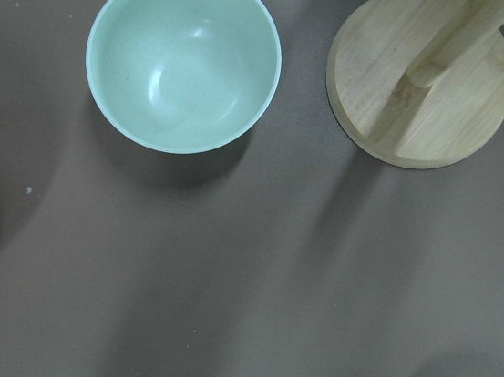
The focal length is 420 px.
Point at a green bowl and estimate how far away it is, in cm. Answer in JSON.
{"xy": [183, 55], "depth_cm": 34.0}
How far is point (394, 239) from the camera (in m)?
0.34
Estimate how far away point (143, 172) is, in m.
0.34
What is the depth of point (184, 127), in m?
0.33
